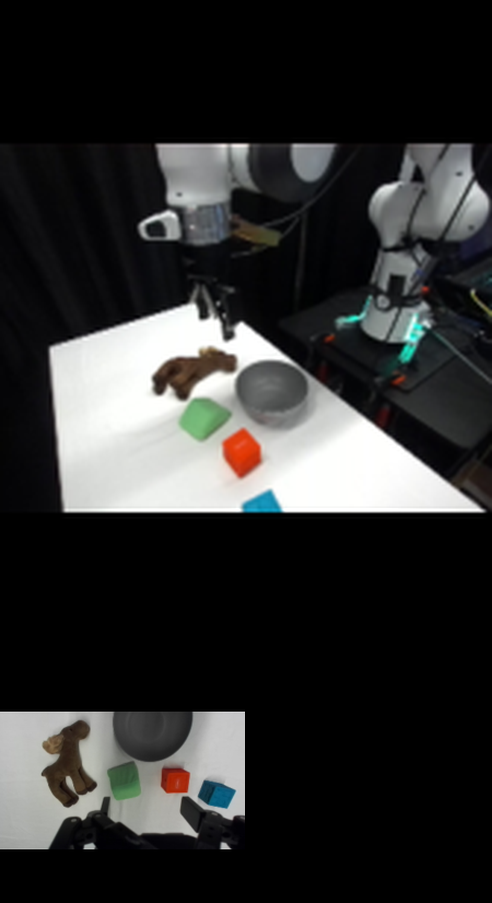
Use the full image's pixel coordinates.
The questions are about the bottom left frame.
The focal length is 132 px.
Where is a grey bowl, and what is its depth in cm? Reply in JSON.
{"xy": [153, 735], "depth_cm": 34.6}
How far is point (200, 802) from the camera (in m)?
0.412
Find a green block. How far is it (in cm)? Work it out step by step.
Position in the image: (125, 780)
Endpoints: (121, 765), (129, 798)
Span in the image = √((129 - 121)² + (798 - 765)²) = 34 px
Real span ≈ 9.4 cm
Distance from the camera = focal length · real span / span in the image = 132 · 9.4 / 34 = 36.5 cm
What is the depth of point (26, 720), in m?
0.345
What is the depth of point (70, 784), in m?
0.391
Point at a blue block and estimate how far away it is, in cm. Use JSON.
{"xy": [217, 794], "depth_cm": 34.6}
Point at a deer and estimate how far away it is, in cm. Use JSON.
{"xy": [67, 763], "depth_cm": 32.8}
